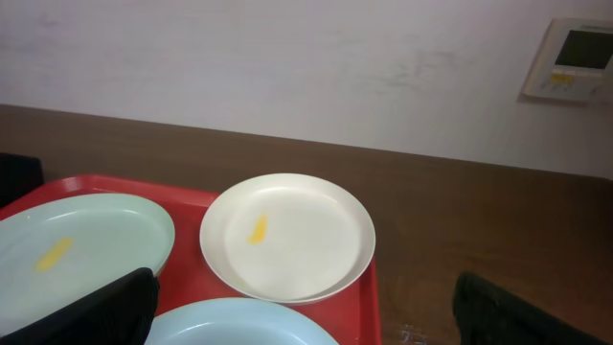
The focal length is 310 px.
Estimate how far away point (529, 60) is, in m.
0.522
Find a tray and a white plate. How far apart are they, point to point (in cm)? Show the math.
Tray: pixel (346, 312), depth ≈ 28.3 cm
White plate: pixel (292, 268), depth ≈ 32.0 cm
Gap in the image plane ≈ 5.8 cm
Depth gap = 32.0 - 28.3 = 3.7 cm
Distance = sqrt(gap in the image plane^2 + depth gap^2) = sqrt(5.8^2 + 3.7^2) = 6.9 cm
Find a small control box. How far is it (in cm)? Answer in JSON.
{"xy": [567, 76], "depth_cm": 51.9}
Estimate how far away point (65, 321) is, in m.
0.062
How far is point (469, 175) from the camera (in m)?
0.559
